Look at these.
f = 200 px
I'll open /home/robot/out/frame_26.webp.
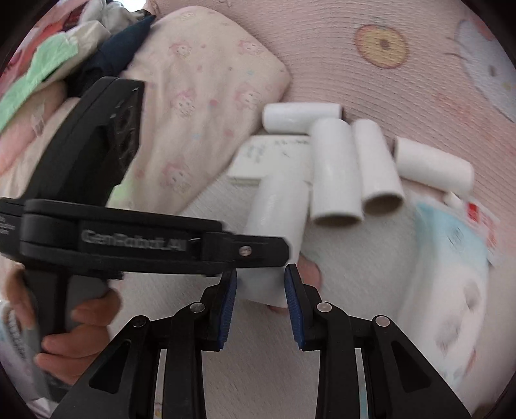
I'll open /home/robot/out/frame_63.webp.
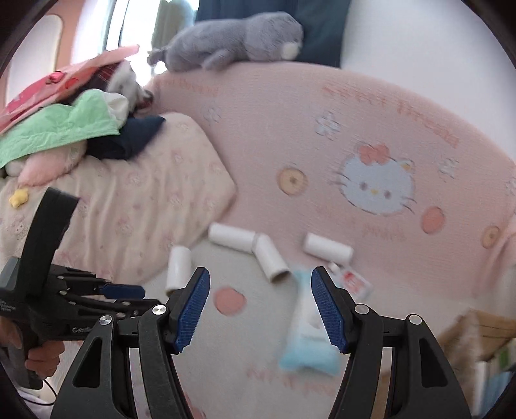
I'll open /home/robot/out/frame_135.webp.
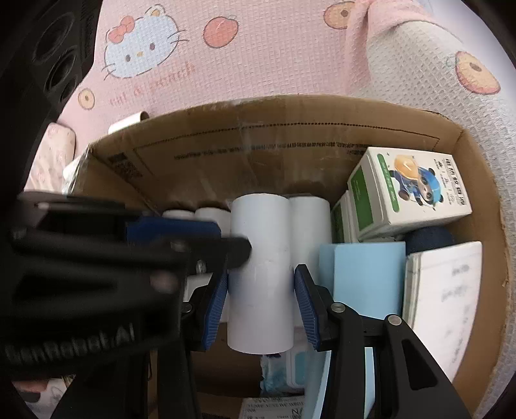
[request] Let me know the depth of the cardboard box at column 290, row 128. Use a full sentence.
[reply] From the lens, the cardboard box at column 290, row 128 is about 0.108 metres away.
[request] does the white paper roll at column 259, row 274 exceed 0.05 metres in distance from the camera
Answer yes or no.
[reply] yes
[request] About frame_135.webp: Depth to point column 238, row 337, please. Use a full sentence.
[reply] Point column 238, row 337 appears at a camera distance of 0.108 metres.
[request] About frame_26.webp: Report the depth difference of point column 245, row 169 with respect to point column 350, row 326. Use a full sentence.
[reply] The depth of point column 245, row 169 exceeds that of point column 350, row 326 by 0.168 metres.
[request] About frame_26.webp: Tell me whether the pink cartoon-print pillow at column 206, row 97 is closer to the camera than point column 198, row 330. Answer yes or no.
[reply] no
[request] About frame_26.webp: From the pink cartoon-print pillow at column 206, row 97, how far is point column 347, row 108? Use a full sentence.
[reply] The direct distance between the pink cartoon-print pillow at column 206, row 97 and point column 347, row 108 works out to 0.191 metres.
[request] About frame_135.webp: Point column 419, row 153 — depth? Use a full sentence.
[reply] The camera sees point column 419, row 153 at a depth of 0.094 metres.
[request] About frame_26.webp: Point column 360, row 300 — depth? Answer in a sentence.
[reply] The camera's distance to point column 360, row 300 comes out to 0.148 metres.
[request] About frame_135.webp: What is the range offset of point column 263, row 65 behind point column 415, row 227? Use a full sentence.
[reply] The camera's distance to point column 263, row 65 is greater than its distance to point column 415, row 227 by 0.184 metres.
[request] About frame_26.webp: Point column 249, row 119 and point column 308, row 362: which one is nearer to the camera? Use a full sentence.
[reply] Out of point column 249, row 119 and point column 308, row 362, closest to the camera is point column 308, row 362.
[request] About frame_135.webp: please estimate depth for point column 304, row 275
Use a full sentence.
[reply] The estimated depth of point column 304, row 275 from the camera is 0.104 metres.
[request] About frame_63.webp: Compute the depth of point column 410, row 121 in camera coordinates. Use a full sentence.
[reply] Point column 410, row 121 has a depth from the camera of 0.295 metres.
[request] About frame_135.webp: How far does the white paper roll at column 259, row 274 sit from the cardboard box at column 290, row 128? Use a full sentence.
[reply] The actual distance between the cardboard box at column 290, row 128 and the white paper roll at column 259, row 274 is close to 0.087 metres.
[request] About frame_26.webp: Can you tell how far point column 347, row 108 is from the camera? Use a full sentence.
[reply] From the lens, point column 347, row 108 is about 0.225 metres away.
